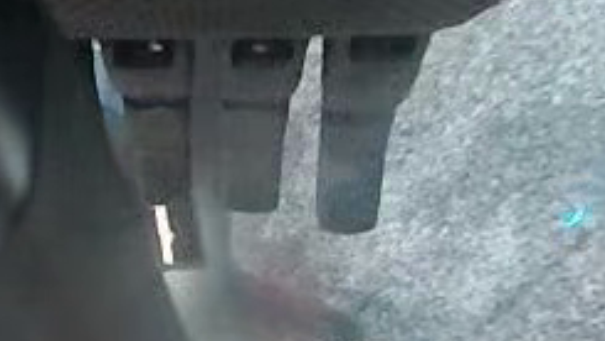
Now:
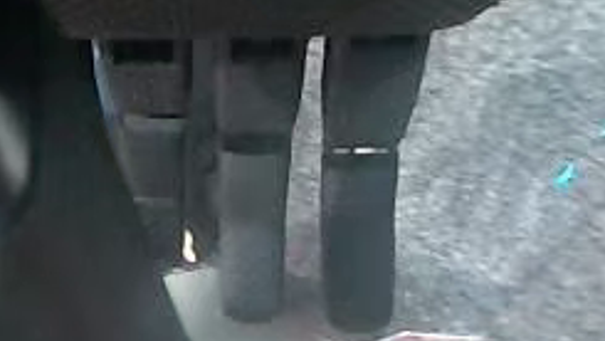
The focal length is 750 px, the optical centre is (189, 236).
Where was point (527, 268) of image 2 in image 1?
[497, 300]
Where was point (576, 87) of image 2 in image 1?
[557, 136]
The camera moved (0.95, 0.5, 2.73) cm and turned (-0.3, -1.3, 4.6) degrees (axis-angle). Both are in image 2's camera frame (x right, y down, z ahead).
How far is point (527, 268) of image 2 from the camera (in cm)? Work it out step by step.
Same point in image 1: (497, 300)
Lens distortion: small
With the camera's turn undone = (497, 300) rotated by (0.3, 1.3, -4.6) degrees = (521, 271)
Shift in x = 521 - 527 = -6 px, too small to triangulate
Depth by eye ~ 53.4 cm
